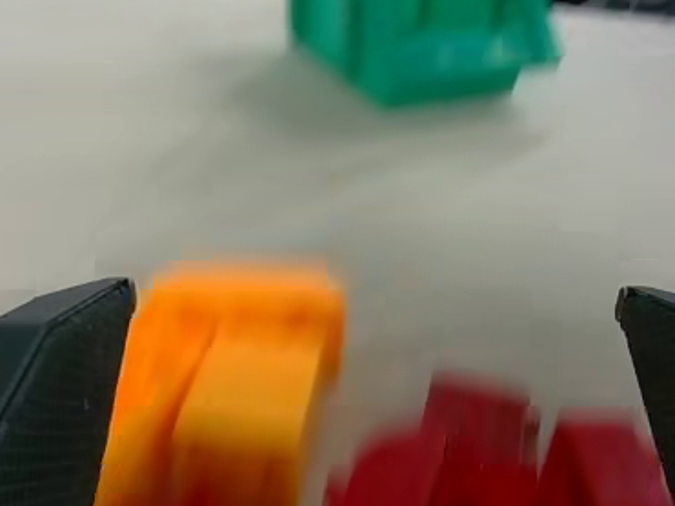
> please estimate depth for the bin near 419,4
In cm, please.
The bin near 419,4 sits about 46.3cm away.
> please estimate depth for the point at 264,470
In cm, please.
The point at 264,470 sits about 16.9cm away.
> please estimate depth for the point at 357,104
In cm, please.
The point at 357,104 sits about 44.5cm away.
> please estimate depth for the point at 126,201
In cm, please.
The point at 126,201 sits about 32.6cm away.
